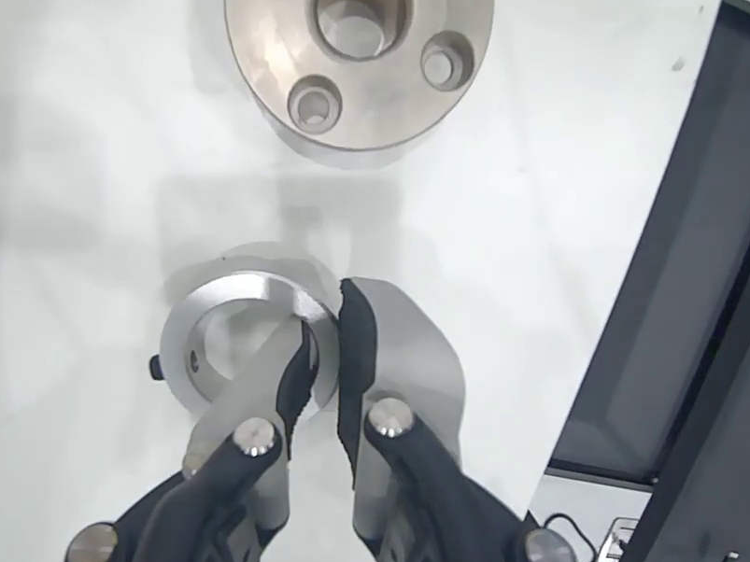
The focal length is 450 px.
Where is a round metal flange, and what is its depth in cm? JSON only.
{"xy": [360, 1], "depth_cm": 10.4}
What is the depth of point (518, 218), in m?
0.127
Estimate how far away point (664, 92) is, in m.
0.118
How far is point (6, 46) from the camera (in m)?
0.107
